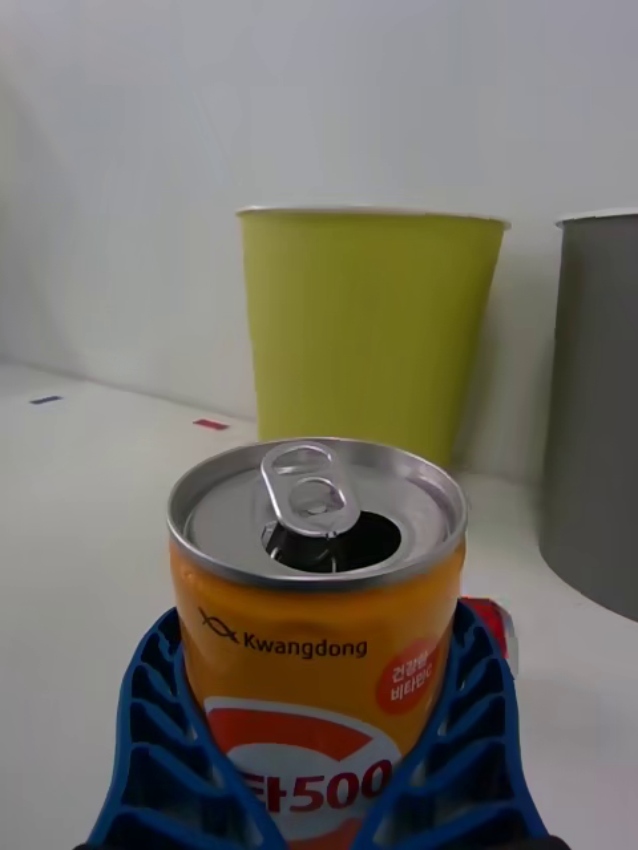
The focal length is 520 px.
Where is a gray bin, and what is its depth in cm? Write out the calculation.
Pixel: (590, 500)
Endpoints: (589, 215), (589, 596)
Size in the image = 596 - 215 = 381 px
Actual size ≈ 22.9 cm
Distance = focal length · actual size / size in the image = 520 · 22.9 / 381 = 31.3 cm
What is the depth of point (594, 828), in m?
0.194
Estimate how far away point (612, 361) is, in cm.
28.3
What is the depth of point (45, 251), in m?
0.774
